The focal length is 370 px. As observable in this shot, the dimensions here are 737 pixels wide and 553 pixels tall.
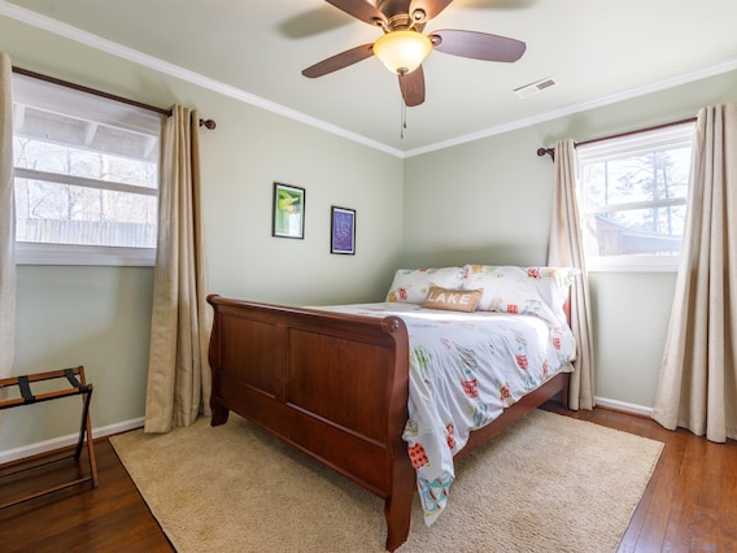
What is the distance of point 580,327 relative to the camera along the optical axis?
9.06 feet

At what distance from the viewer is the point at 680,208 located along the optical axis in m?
2.55

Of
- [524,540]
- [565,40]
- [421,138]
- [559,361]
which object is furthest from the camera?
[421,138]

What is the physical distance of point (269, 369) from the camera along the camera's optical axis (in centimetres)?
205

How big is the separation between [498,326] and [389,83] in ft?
6.21

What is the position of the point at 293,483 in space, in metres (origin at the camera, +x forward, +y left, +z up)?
(1.80, 0.36, -1.01)

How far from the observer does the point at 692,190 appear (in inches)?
92.9

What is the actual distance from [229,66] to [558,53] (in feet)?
7.08

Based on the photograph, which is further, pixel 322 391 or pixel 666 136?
pixel 666 136

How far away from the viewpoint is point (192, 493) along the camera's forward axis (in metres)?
1.73

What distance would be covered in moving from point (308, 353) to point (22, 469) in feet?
5.35

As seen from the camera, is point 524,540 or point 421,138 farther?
point 421,138

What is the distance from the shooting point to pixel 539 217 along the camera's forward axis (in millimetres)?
3146

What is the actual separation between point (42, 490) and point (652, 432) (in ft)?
11.4

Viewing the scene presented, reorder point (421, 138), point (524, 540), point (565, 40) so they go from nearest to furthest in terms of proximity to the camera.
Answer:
point (524, 540), point (565, 40), point (421, 138)

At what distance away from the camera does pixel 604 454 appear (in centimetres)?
207

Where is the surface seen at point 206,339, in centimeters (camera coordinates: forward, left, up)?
(260, 112, -44)

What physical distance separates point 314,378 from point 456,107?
8.19 ft

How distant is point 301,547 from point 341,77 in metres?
2.73

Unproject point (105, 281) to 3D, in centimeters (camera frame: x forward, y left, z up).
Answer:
(234, 163, -3)

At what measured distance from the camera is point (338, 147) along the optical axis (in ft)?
11.8

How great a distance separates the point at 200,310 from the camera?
101 inches

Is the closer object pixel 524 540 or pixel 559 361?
pixel 524 540
